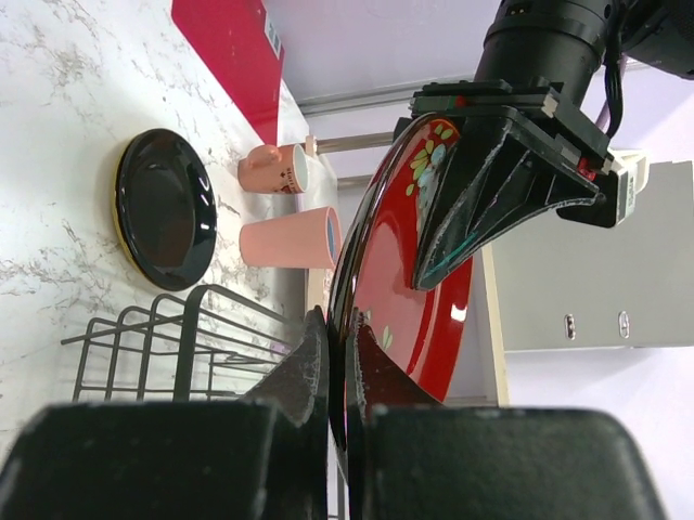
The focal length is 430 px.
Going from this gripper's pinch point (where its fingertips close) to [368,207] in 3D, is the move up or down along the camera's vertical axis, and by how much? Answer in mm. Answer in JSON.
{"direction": "up", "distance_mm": 37}

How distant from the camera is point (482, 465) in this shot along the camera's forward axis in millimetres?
31

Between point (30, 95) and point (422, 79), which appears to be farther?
point (422, 79)

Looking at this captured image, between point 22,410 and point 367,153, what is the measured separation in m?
0.81

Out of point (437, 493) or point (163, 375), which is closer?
point (437, 493)

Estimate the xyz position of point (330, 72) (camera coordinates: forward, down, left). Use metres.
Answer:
(0.895, -0.402, 0.032)

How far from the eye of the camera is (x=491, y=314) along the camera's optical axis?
2.051 ft

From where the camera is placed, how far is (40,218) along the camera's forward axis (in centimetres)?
28.5

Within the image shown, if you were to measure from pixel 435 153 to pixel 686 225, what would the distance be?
2.242ft

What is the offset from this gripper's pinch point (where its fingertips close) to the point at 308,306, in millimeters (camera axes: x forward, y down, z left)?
(493, 47, 54)

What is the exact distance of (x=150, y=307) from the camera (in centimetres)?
38.8

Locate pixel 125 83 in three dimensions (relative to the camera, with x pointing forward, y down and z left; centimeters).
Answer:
(37.9, -16.0, 19.8)

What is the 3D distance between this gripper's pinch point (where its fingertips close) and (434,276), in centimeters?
7.0

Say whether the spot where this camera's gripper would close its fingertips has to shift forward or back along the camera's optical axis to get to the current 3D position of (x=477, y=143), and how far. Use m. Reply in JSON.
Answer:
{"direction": "forward", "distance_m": 0.033}

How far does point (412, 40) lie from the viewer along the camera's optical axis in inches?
32.13

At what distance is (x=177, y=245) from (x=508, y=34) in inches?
13.26

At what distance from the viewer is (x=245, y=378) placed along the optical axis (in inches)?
22.22

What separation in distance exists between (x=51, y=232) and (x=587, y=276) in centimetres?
70.9

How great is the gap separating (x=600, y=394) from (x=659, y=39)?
700mm

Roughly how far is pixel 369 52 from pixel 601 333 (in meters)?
0.67

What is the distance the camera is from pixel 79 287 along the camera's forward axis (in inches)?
12.26

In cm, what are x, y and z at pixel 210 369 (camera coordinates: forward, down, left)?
(47.8, 12.3, 15.2)

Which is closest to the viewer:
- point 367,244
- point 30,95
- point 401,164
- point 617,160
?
point 367,244

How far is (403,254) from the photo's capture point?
0.625 ft

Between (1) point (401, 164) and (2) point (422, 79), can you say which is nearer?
(1) point (401, 164)

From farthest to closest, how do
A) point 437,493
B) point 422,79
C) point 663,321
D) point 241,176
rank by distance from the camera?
point 422,79
point 663,321
point 241,176
point 437,493

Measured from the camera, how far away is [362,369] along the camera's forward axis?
0.09m
